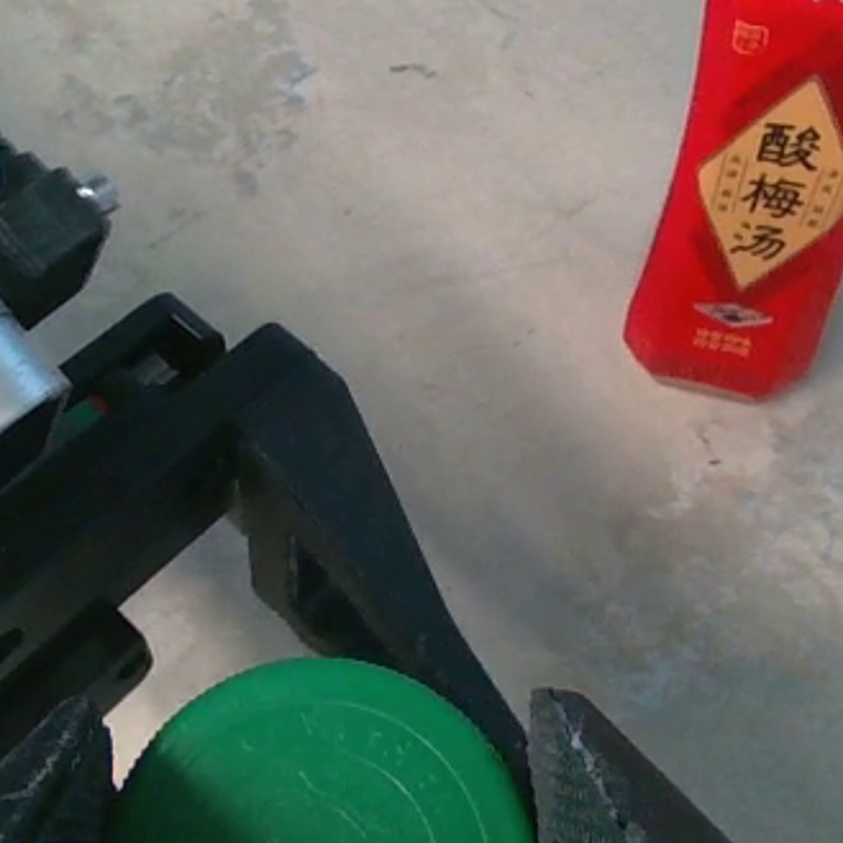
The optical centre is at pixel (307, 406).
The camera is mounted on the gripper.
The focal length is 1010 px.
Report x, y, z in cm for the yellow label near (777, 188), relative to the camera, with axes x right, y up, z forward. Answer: (12.7, 5.9, 27.1)
